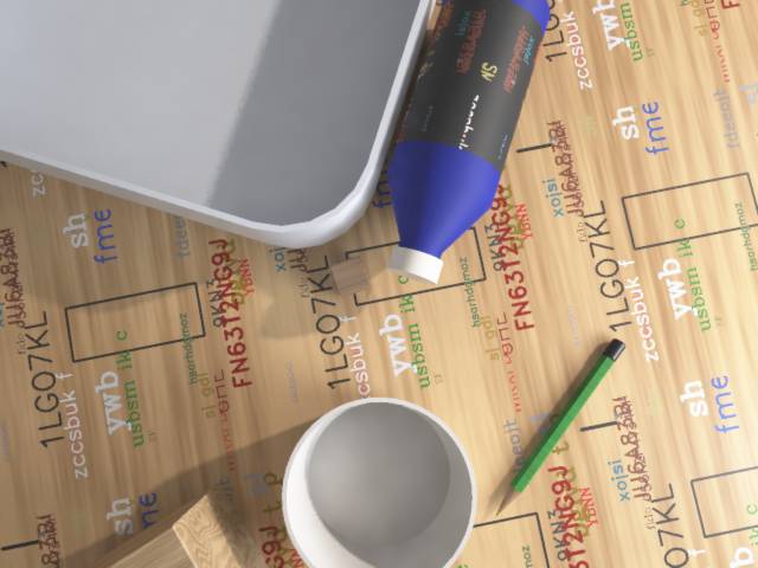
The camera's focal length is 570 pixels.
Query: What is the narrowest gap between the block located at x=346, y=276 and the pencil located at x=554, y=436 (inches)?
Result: 5.6 in
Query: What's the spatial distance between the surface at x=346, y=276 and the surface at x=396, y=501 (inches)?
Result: 5.6 in
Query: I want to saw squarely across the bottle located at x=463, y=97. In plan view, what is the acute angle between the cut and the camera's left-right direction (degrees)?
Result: 18 degrees
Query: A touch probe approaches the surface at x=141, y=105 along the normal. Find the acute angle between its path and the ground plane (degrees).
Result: 90 degrees
